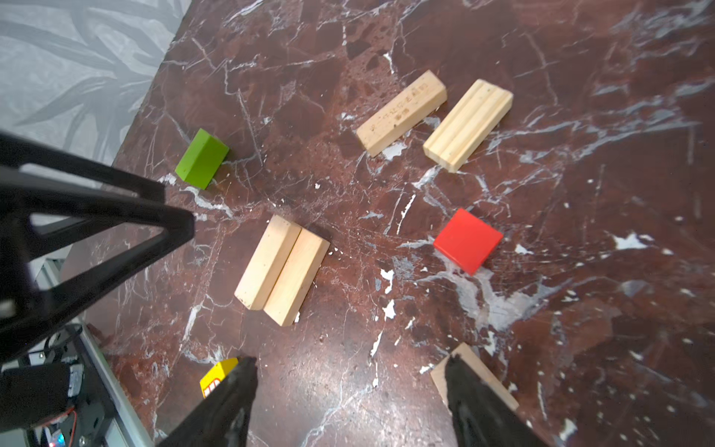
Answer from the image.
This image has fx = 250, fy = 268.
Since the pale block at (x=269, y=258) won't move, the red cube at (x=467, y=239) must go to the left in the image to meet it.
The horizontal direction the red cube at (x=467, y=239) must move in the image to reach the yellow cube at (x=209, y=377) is left.
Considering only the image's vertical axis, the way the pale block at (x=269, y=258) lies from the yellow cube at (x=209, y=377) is up.
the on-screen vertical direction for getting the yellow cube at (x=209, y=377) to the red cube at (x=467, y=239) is up
